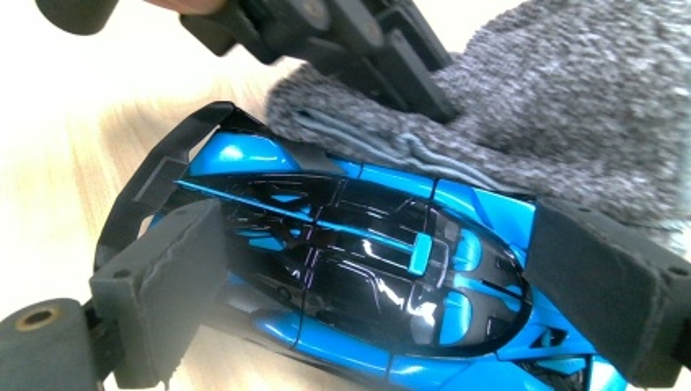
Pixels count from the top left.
depth reading for the glossy blue-and-black toy car located at (359, 269) (cm) = 10
depth reading for the spot at pixel (380, 274) (cm) = 10
depth reading for the spot at pixel (95, 188) (cm) = 15
depth reading for the spot at pixel (220, 142) (cm) = 12
